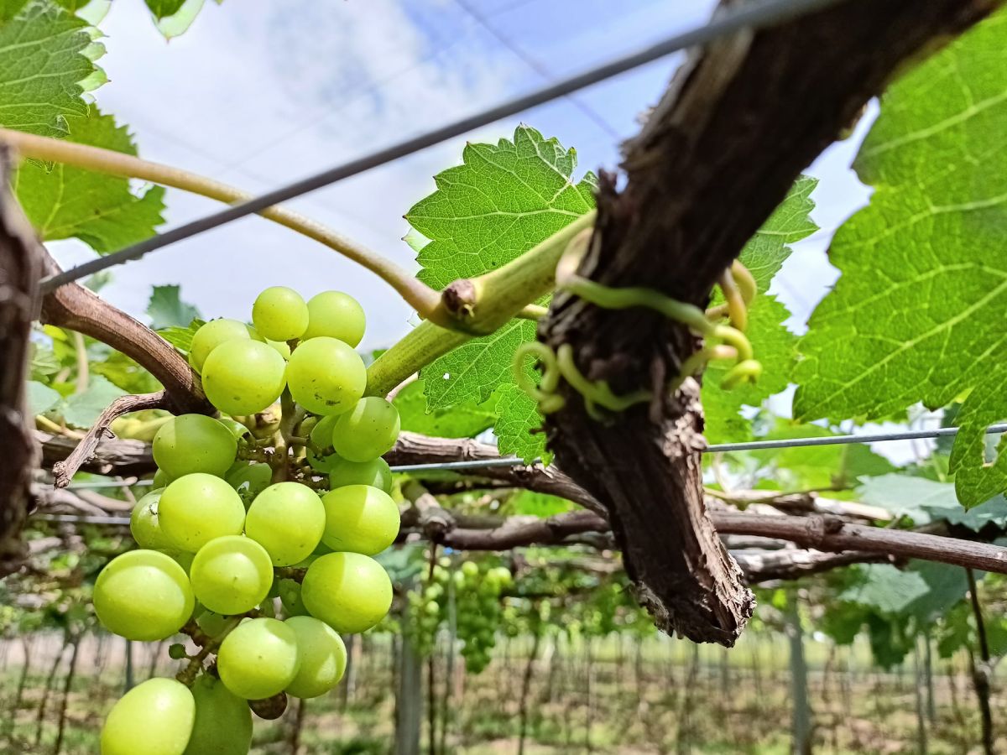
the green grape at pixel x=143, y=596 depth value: 246 mm
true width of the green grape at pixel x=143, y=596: 20 mm
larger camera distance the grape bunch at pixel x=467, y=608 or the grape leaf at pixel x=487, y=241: The grape bunch
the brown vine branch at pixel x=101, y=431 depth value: 276 mm
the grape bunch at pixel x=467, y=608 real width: 120 mm
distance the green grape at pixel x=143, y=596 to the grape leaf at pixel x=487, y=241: 134 mm
